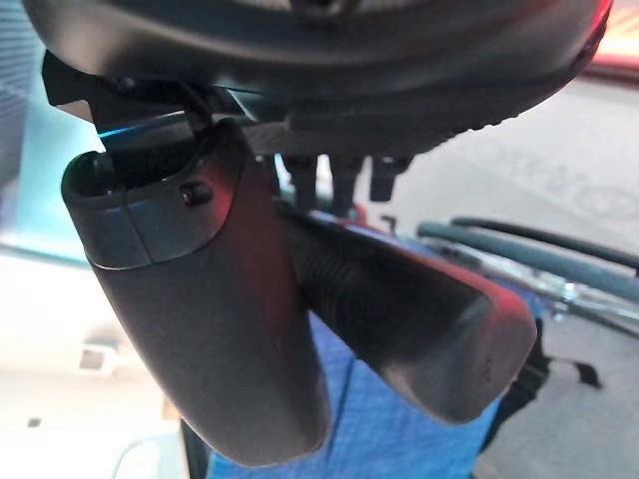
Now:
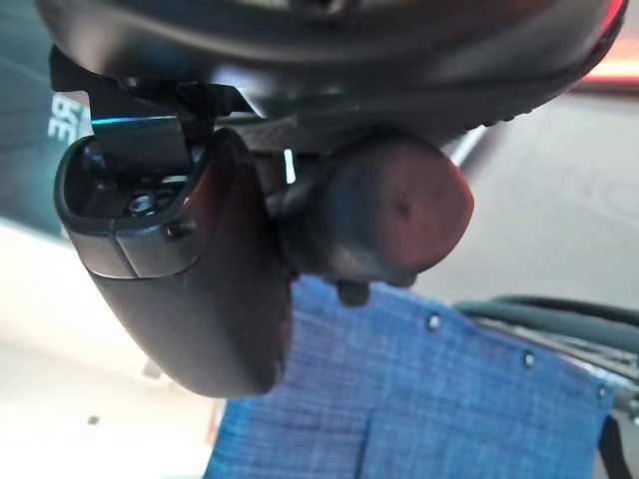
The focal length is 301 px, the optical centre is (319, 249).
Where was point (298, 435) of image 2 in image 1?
hidden
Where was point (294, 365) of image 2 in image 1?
hidden
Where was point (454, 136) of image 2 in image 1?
on the gripper
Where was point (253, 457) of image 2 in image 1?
hidden
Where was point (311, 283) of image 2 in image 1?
hidden
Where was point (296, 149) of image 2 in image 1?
on the gripper
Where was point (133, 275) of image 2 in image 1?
on the gripper
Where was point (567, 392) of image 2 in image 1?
hidden
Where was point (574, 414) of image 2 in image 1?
hidden
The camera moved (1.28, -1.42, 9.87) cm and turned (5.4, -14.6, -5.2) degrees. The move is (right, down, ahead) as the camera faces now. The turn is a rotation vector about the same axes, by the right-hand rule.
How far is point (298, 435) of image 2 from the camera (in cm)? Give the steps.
In image 1: hidden, so can't triangulate
Depth by eye ≈ 17.8 cm
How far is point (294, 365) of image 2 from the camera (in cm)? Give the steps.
In image 1: hidden, so can't triangulate
Depth by eye ≈ 18.4 cm
